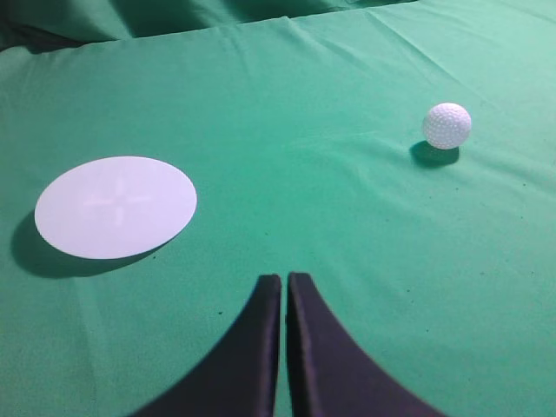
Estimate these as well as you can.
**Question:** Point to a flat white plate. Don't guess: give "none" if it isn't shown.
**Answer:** (115, 206)

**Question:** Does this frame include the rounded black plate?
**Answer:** No

